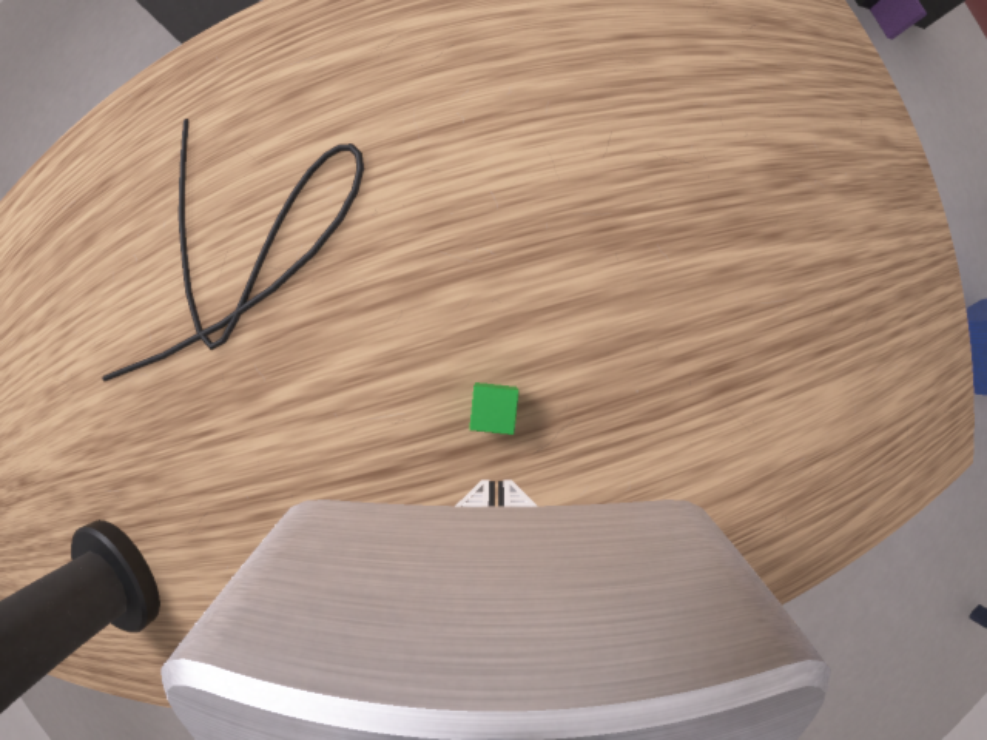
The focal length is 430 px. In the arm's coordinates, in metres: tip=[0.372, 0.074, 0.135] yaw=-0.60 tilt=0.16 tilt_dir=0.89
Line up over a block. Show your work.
Block: pixel (494, 409)
Where the gripper would land: (494, 449)
Offset right in the image ≈ 0.000 m
Offset up in the image ≈ 0.023 m
Image right, in the arm's axes = (cos(yaw), sin(yaw)) = (cos(-0.60), sin(-0.60)) = (0.825, -0.565)
Image up, in the arm's axes = (-sin(yaw), cos(yaw)) = (0.565, 0.825)
Move = offset right × image right + offset up × image up = 0.000 × (0.825, -0.565) + 0.023 × (0.565, 0.825) = (0.013, 0.019) m
Goal = tip + move = (0.372, 0.074) + (0.013, 0.019) = (0.385, 0.093) m
Distance to move = √(0.013² + 0.019²) = 0.023 m
Lined up before moving (within 0.02 m)? 0.023 ≥ 0.02, so no
